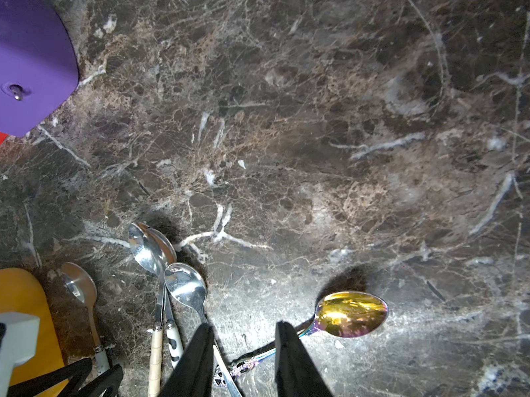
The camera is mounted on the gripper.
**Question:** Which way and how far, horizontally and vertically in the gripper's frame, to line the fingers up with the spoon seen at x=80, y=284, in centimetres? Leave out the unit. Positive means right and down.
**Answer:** -17.3, 9.0

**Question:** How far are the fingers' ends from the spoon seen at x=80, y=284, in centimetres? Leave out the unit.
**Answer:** 22.5

